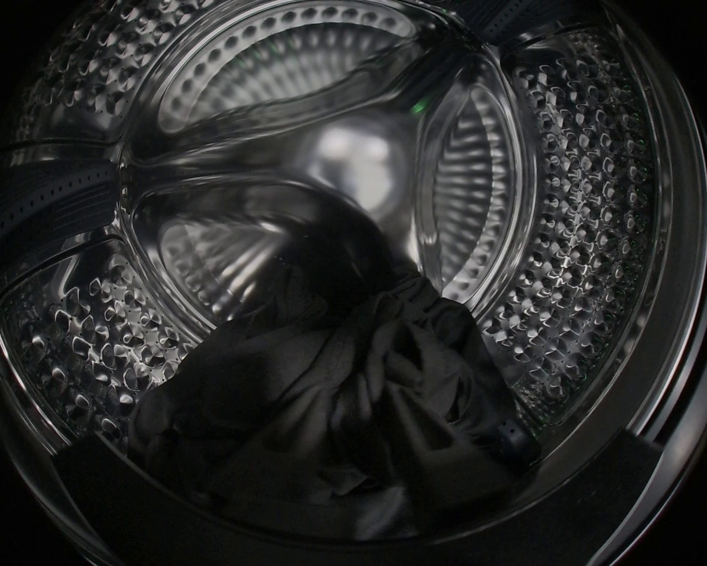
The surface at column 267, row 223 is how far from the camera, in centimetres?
15.0
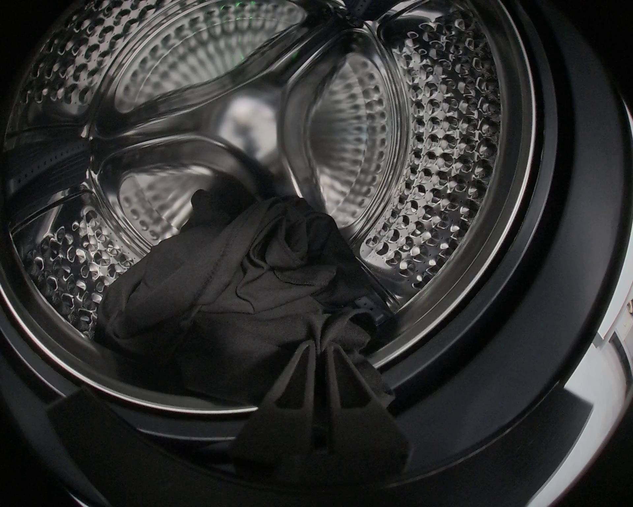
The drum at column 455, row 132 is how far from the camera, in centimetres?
15.8
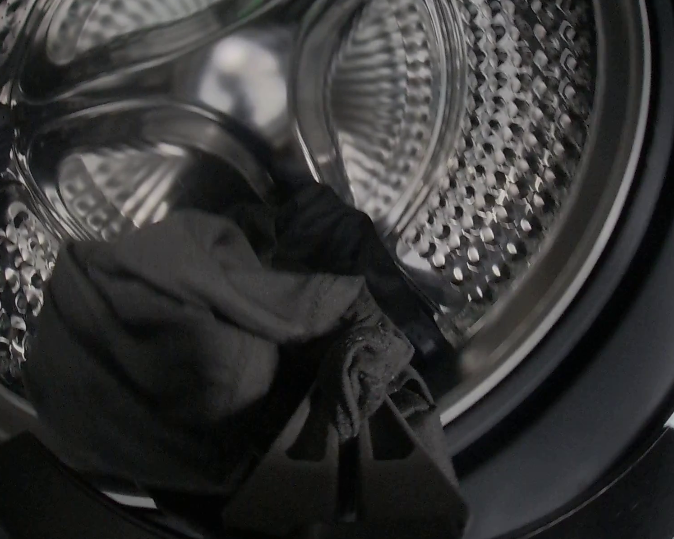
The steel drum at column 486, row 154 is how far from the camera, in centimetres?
21.6
